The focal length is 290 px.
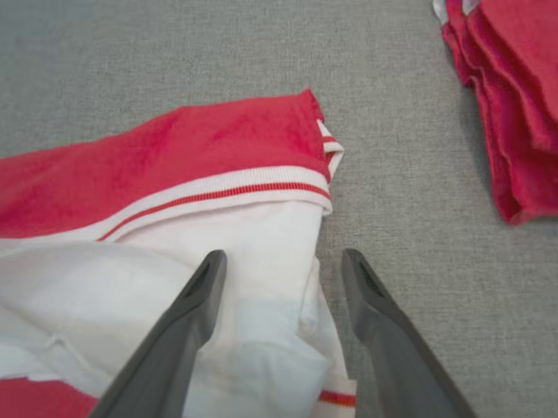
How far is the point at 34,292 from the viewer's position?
4.53 inches

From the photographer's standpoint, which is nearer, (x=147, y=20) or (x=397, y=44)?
(x=397, y=44)

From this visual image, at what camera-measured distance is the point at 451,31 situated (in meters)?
0.164

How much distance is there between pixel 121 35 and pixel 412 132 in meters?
0.191

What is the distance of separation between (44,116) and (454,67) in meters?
0.235

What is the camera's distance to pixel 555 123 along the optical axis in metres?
0.099

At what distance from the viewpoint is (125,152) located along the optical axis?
0.137 metres

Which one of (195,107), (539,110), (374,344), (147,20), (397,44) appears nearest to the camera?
(374,344)

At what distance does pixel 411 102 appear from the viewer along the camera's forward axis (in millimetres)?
152

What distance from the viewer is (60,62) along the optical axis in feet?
0.611

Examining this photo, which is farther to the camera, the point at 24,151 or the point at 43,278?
the point at 24,151

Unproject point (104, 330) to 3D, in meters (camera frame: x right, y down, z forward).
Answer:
(-0.070, 0.048, 0.109)

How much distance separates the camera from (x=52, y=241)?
124 mm

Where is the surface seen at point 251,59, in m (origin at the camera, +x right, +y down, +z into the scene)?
(-0.016, -0.087, 0.173)

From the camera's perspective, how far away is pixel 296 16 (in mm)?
186

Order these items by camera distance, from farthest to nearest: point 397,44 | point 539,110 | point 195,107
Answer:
point 397,44
point 195,107
point 539,110

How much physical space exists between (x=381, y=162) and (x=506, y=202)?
0.184 feet

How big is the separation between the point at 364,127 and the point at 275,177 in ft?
0.206

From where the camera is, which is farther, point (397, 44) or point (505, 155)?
point (397, 44)

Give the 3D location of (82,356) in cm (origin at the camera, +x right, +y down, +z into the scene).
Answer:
(-7.6, 5.7, 10.4)

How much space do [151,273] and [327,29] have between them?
16.9 cm

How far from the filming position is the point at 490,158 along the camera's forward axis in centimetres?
12.6

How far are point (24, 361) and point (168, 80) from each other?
0.155 metres
